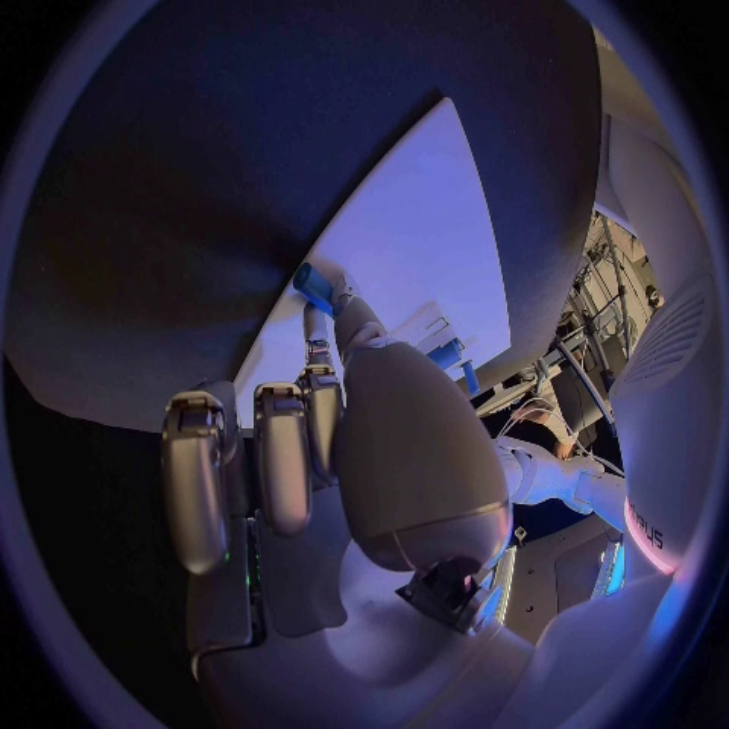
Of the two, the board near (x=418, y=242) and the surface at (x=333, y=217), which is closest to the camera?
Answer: surface at (x=333, y=217)
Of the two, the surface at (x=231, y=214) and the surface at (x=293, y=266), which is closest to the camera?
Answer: surface at (x=231, y=214)
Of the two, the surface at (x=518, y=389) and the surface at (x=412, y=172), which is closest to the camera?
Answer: surface at (x=412, y=172)
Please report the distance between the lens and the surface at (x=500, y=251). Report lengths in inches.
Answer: 5
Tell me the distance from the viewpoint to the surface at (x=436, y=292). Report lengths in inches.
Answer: 6
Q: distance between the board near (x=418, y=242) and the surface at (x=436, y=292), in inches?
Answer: 2
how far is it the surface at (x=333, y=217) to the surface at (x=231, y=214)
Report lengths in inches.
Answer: 2
